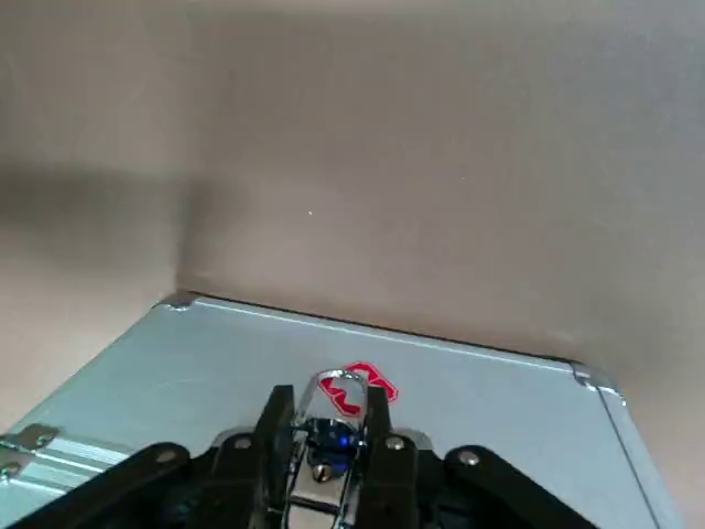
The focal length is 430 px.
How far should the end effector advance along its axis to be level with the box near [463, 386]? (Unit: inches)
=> 1.7 inches
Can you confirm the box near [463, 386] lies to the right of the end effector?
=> yes
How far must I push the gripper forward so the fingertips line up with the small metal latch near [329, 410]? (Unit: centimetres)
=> 2.0 centimetres
